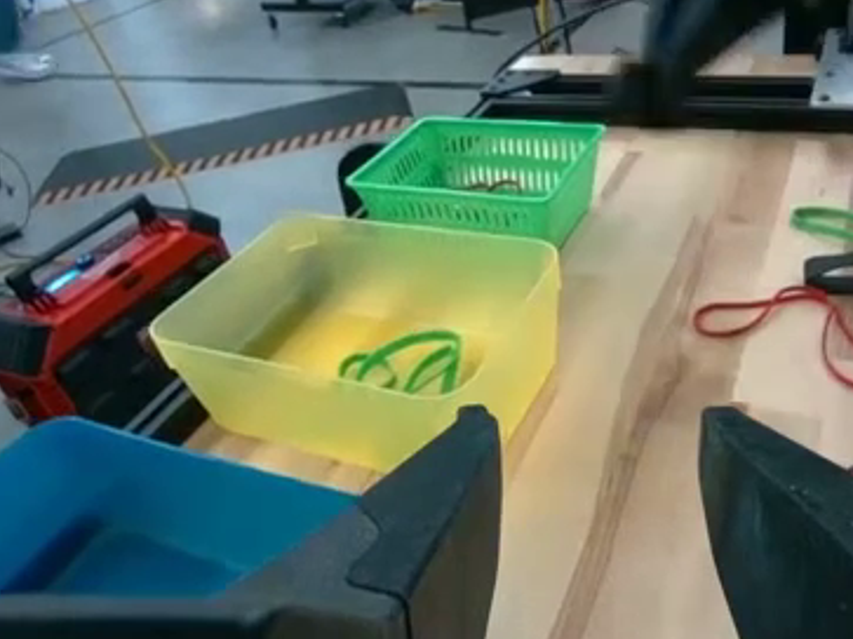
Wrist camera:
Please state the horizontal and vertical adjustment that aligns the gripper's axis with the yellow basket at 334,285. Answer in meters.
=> 0.14 m left, then 0.10 m down.
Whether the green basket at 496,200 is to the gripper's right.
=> No.
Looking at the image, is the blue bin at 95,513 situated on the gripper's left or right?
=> Left.
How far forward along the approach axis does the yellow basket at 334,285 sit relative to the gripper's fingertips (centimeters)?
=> About 36 cm.
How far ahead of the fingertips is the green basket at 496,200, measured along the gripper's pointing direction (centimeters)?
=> About 37 cm.
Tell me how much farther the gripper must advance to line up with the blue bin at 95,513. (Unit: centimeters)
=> About 20 cm.
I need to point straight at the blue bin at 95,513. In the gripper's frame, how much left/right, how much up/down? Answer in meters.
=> 0.21 m left, then 0.15 m down.
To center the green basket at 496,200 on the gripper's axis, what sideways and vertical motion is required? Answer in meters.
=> 0.03 m left, then 0.05 m down.
